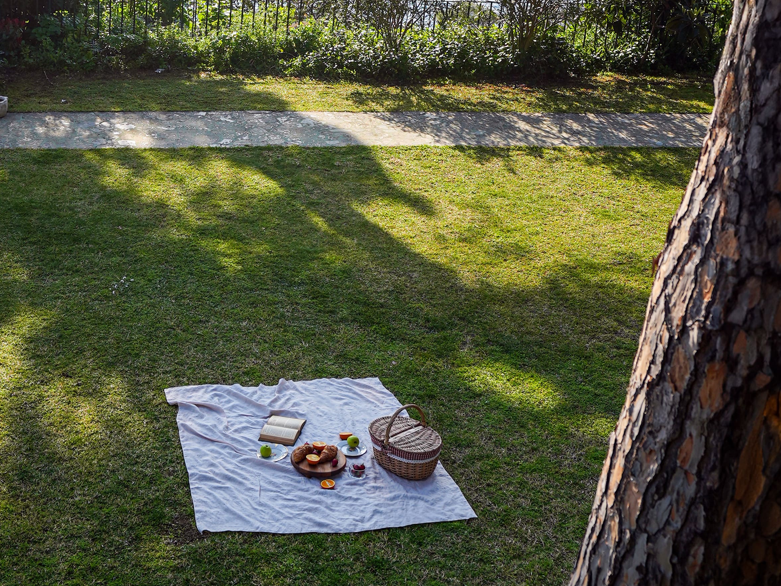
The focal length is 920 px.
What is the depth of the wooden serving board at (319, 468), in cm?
427.0
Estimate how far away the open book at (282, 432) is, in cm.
446.9
